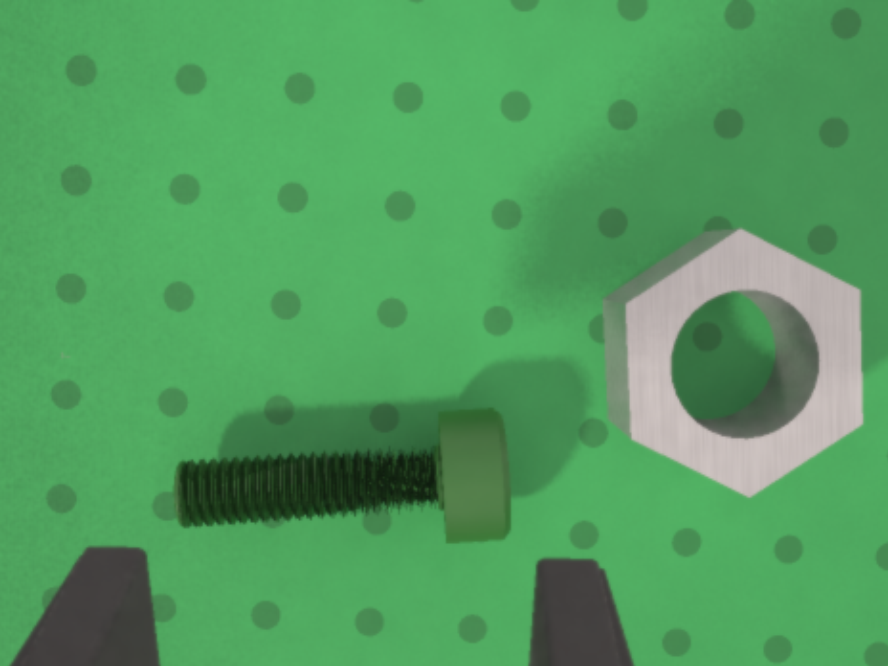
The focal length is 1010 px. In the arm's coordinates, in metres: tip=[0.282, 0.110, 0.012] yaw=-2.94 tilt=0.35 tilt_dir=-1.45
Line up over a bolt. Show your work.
Bolt: pixel (358, 485)
Spot straight below the gripper: (368, 493)
Gap right in the picture ~ -0.002 m
Gap up in the picture ~ 0.002 m
Picture right, in the arm's axes = (cos(yaw), sin(yaw)) = (cos(-2.94), sin(-2.94)) = (-0.980, -0.200)
Picture up, in the arm's axes = (-sin(yaw), cos(yaw)) = (0.200, -0.980)
Move = gap right * picture right + gap up * picture up = -0.002 * (-0.980, -0.200) + 0.002 * (0.200, -0.980) = (0.002, -0.002) m
New position = tip + move = (0.282, 0.110) + (0.002, -0.002) = (0.284, 0.108) m
Distance to move = sqrt(0.002**2 + (-0.002)**2) = 0.003 m
Lined up already (within 0.02 m)? 0.003 < 0.02, so yes
